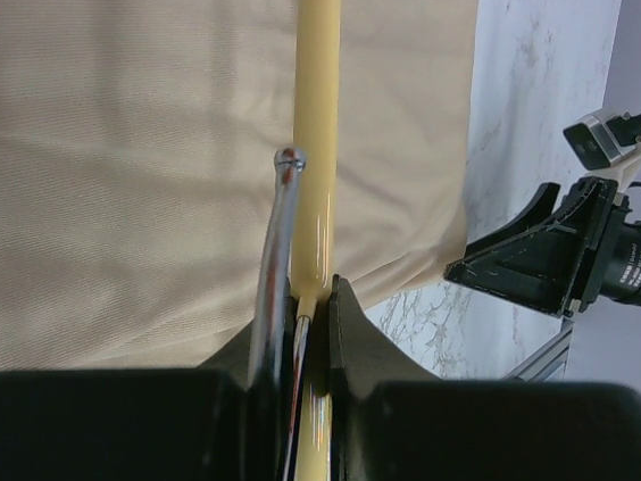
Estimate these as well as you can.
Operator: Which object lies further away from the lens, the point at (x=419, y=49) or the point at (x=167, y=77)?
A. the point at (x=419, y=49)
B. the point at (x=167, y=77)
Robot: A. the point at (x=419, y=49)
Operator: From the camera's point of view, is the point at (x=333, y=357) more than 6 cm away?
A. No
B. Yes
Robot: B. Yes
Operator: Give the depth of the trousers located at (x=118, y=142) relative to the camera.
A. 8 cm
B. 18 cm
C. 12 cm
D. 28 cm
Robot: B. 18 cm
